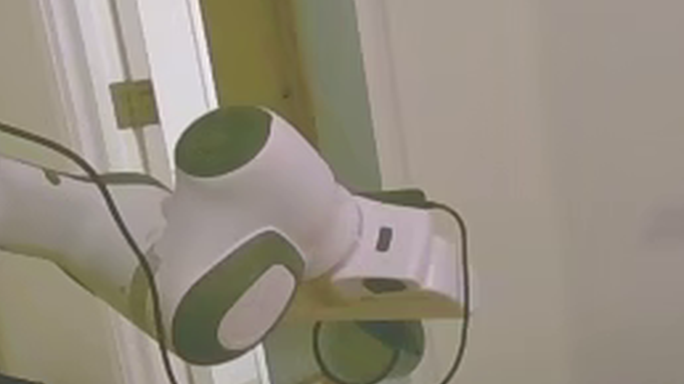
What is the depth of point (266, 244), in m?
0.707
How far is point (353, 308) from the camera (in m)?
0.882
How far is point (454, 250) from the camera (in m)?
0.831
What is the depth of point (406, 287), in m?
0.794
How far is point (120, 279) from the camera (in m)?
0.725
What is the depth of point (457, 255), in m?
0.833
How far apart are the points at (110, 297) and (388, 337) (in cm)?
27.7
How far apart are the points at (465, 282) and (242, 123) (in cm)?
23.1
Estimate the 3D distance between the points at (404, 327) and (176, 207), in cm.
27.4
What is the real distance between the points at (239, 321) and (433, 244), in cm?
17.9
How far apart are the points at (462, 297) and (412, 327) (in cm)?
11.4
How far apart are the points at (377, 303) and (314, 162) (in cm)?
17.0
